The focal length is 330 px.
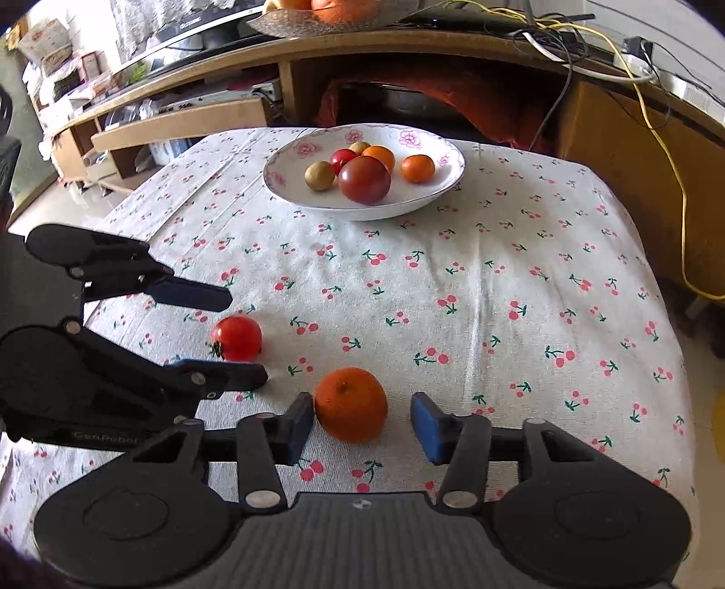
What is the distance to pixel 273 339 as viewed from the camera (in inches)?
7.83

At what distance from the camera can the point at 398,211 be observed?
0.232 metres

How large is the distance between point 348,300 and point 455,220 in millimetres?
119

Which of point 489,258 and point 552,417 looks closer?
point 552,417

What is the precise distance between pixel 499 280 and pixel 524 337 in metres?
0.048

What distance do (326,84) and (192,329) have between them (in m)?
0.458

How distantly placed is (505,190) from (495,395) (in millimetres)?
217

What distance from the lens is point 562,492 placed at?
2.02 inches

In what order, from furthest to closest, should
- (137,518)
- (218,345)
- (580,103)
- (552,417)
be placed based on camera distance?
1. (580,103)
2. (218,345)
3. (552,417)
4. (137,518)

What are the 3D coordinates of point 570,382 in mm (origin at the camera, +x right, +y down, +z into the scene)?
(116, 35, 161)

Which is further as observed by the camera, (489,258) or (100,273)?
(489,258)

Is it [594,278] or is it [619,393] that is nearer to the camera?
[619,393]

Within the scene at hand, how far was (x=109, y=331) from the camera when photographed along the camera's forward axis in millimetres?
206

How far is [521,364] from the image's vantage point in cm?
17.4

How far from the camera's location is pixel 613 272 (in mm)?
209

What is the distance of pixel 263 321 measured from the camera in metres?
0.208

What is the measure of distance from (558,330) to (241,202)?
0.293m

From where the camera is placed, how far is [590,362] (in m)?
0.164

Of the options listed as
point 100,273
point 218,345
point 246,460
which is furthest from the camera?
point 218,345

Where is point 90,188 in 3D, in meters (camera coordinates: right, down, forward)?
(-1.340, -0.641, 1.145)

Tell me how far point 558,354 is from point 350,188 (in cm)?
19.4

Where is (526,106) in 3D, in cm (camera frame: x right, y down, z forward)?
(27.5, -35.9, 43.3)

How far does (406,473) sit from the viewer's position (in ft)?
0.475
